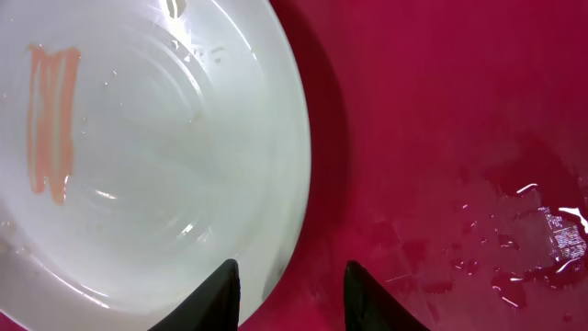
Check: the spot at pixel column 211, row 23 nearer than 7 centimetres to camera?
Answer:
no
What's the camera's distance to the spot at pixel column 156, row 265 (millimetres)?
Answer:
about 137 millimetres
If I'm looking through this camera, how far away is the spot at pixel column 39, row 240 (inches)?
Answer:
about 5.9 inches
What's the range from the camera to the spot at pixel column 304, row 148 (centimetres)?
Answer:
about 11.3 centimetres
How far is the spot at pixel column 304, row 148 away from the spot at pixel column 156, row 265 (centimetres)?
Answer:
about 8.9 centimetres
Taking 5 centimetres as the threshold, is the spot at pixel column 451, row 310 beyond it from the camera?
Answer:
yes
